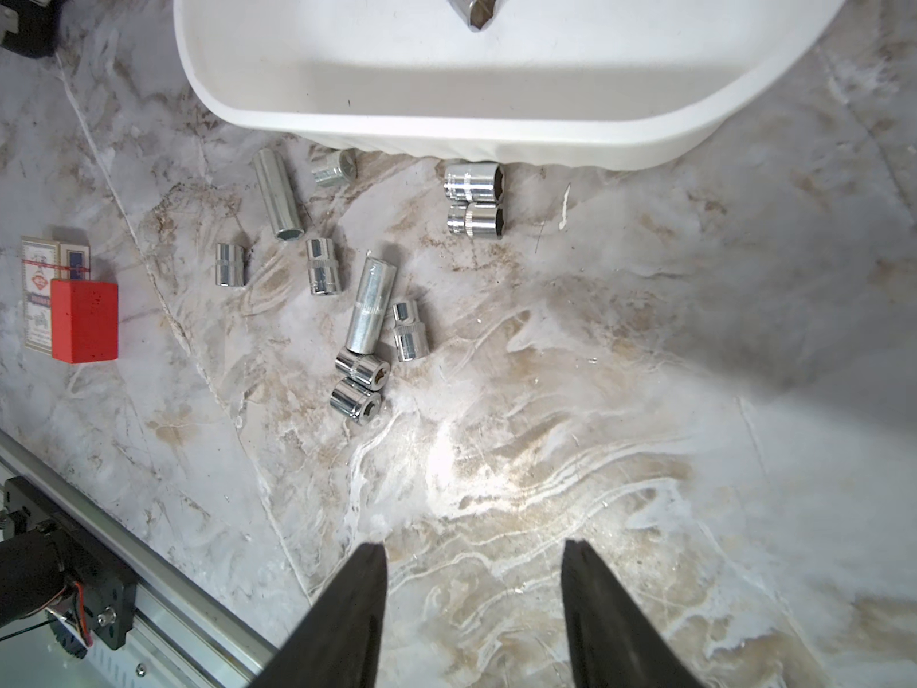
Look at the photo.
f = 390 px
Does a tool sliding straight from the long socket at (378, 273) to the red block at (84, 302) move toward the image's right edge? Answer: no
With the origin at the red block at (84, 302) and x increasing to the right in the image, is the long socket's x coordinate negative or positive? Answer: positive
